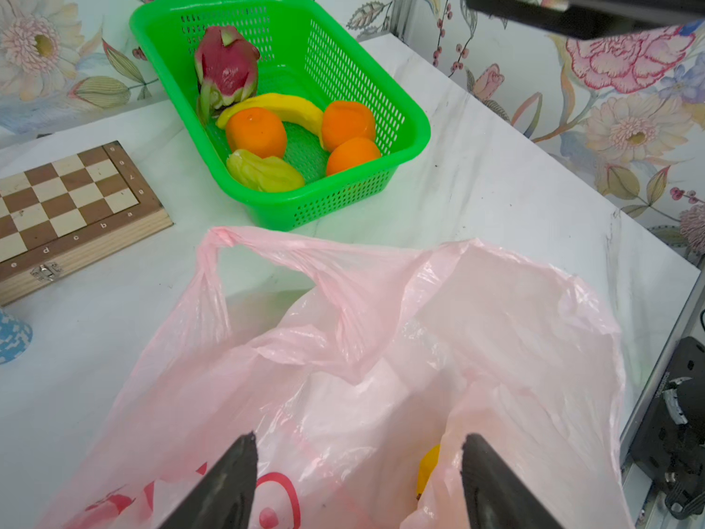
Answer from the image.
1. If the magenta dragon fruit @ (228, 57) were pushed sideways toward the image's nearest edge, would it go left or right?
left
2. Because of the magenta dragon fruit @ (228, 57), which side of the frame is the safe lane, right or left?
right
